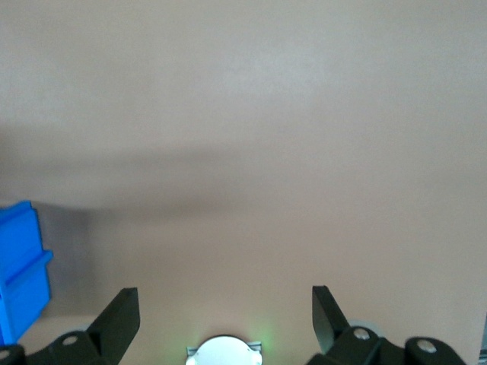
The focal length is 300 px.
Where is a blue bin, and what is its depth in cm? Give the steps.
Location: (24, 283)
Edges: (26, 201), (26, 330)
Apparent size = 330 − 201 = 129 px
Actual size ≈ 25.5 cm
Distance from the camera = focal length × actual size / apparent size = 300 × 25.5 / 129 = 59.3 cm
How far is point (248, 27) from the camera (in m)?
0.552
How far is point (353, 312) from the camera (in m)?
0.731
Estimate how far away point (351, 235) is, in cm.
67.4
